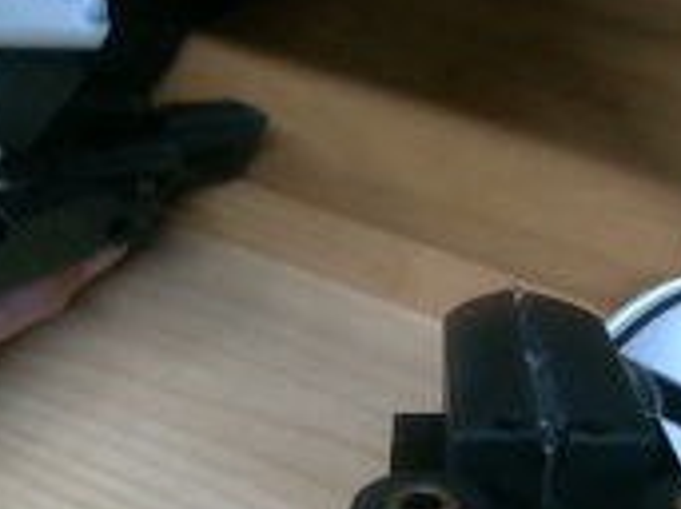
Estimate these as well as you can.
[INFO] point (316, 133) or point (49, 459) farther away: point (316, 133)
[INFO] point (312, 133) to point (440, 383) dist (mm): 111
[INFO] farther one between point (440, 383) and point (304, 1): point (304, 1)
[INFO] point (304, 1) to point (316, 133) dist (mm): 69
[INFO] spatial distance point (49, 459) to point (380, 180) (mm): 146
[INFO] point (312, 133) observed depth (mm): 333
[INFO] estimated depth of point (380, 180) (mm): 317
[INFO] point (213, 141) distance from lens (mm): 298
